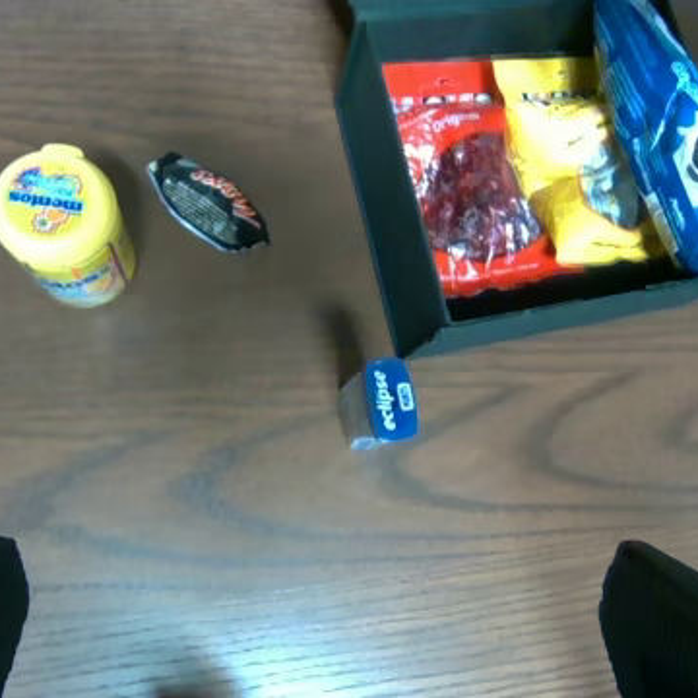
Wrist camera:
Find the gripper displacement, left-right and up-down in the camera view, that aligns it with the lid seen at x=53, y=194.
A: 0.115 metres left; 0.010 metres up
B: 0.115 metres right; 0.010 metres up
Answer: A: 0.115 metres left; 0.010 metres up
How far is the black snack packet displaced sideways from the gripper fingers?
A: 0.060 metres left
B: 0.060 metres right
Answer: A: 0.060 metres left
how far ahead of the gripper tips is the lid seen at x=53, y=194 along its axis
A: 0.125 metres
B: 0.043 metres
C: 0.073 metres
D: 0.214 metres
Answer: D: 0.214 metres
